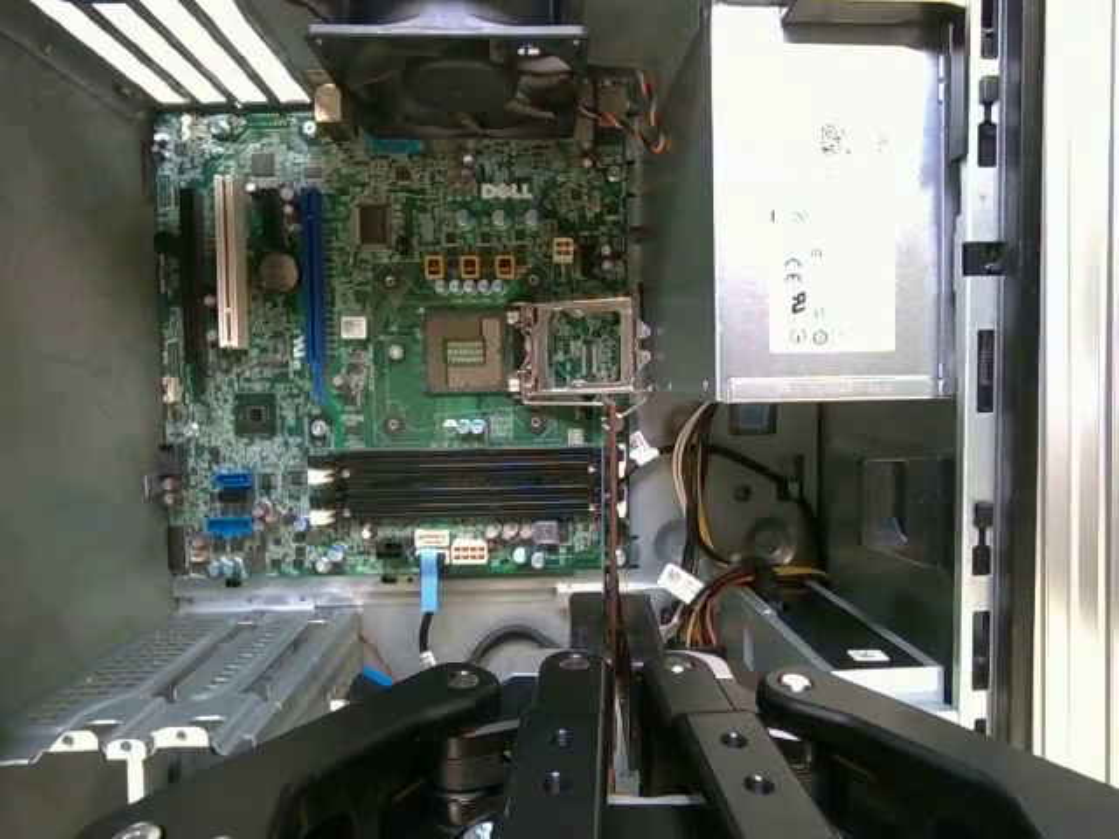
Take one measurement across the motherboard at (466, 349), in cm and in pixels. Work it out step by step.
True span ≈ 24.7 cm
Edge pixels: (163, 345), (639, 352)
Span in the image = √((639 − 163)² + (352 − 345)²) = 476 px
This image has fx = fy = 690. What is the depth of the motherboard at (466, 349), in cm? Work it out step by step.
Distance = focal length × true span ÷ span in the image = 690 × 24.7 ÷ 476 = 35.8 cm
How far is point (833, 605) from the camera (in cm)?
30.5
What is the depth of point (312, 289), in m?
0.355
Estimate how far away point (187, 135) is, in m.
0.353
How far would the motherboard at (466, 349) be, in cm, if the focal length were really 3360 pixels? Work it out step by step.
Distance = focal length × true span ÷ span in the image = 3360 × 24.7 ÷ 476 = 174.4 cm
